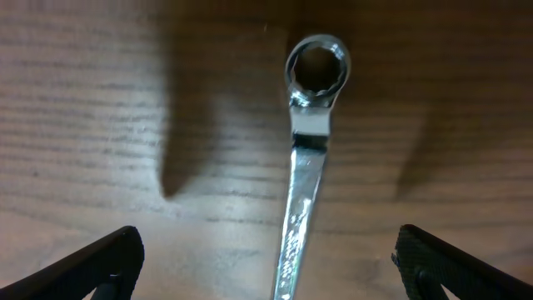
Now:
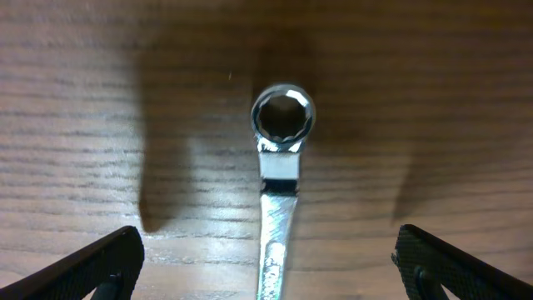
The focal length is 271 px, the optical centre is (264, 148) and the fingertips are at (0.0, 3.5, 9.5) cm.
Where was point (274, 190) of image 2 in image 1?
[305, 145]
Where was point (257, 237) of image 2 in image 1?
[281, 196]
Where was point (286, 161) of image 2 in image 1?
[318, 116]
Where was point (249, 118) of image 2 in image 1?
[283, 71]
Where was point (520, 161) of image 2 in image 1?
out of view
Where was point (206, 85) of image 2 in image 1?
[240, 37]
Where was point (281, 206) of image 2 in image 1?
[311, 161]
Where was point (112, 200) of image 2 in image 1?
[143, 155]
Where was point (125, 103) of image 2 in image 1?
[160, 56]
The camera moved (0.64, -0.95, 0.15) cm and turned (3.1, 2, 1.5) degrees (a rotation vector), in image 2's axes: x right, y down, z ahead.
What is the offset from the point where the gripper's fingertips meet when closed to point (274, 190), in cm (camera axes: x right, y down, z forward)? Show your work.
In image 1: (305, 145)
Lens distortion: small
With the camera's turn undone = (305, 145) rotated by (-3.1, -2, -1.5) degrees = (295, 159)
Shift in y = 159 - 190 = -31 px
Pixels from centre = 159 - 148 = 11 px
Depth = (focal length * move down - pixels from centre * move ahead) / shift = (271 * (-0.95) - 11 * 0.15) / (-31) = (-257.45 - 1.65) / (-31) = -259.1 / (-31) = 8.4 cm
Right of the camera = (x - centre x) * depth / focal length = (274 - 264) * 8.4 / 271 = 0.3 cm
Down from the camera = (y - centre y) * depth / focal length = (190 - 148) * 8.4 / 271 = 1.3 cm
From the fingertips = (right, down, depth) - fingertips = (0.3, 1.3, 8.4) - (0.0, 3.5, 9.5) = (0.3, -2.2, -1.1) cm
Would closing now pinch that exact spot? no
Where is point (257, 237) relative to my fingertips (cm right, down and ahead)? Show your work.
In image 1: (281, 196)
Lens distortion: small
With the camera's turn undone = (281, 196) rotated by (-3.1, -2, -1.5) degrees = (273, 211)
Shift in y = 211 - 237 = -26 px
Pixels from centre = 211 - 148 = 63 px
Depth = (focal length * move down - pixels from centre * move ahead) / shift = (271 * (-0.95) - 63 * 0.15) / (-26) = (-257.45 - 9.45) / (-26) = -266.9 / (-26) = 10.3 cm
Right of the camera = (x - centre x) * depth / focal length = (257 - 264) * 10.3 / 271 = -0.3 cm
Down from the camera = (y - centre y) * depth / focal length = (237 - 148) * 10.3 / 271 = 3.4 cm
From the fingertips = (right, down, depth) - fingertips = (-0.3, 3.4, 10.3) - (0.0, 3.5, 9.5) = (-0.3, -0.1, 0.8) cm
Would closing now pinch that exact spot? maybe
